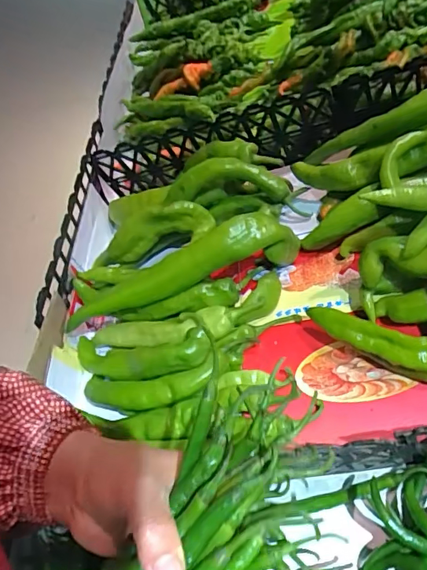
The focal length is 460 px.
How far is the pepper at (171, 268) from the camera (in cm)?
57.0
